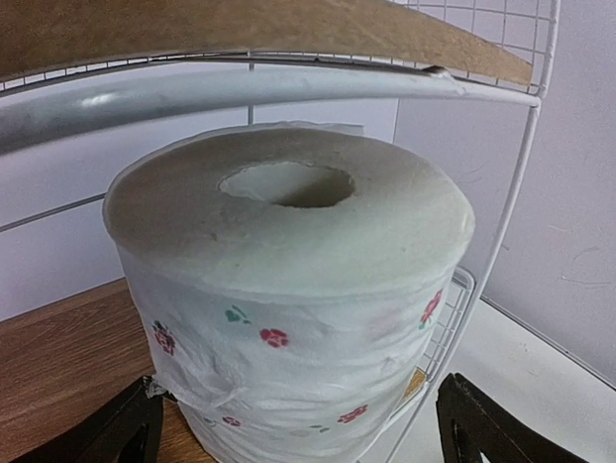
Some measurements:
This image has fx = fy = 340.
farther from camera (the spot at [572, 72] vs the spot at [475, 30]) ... spot at [475, 30]
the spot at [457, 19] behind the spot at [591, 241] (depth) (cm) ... 7.5
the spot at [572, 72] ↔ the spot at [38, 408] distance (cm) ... 71.6
